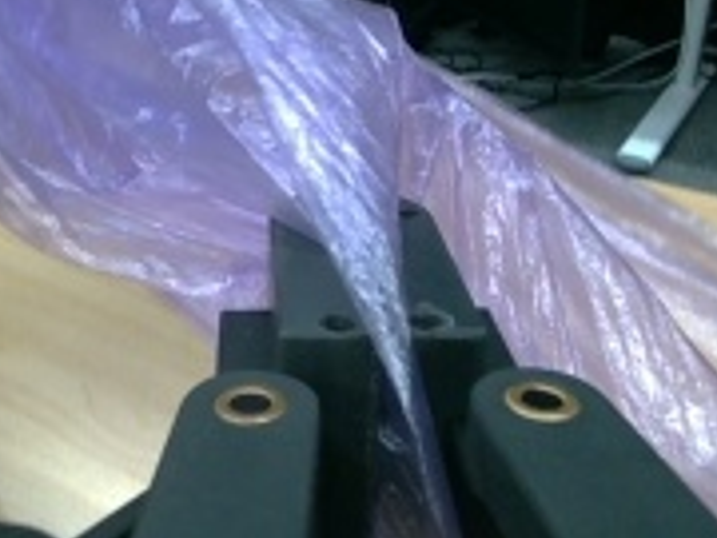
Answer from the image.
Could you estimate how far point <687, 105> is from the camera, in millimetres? 1822 mm
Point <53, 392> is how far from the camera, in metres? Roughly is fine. 0.33 m
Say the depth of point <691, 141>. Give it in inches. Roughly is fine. 69 in
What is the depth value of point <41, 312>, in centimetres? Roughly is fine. 37 cm
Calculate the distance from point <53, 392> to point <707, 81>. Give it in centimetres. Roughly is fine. 190 cm
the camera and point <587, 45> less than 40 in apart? No
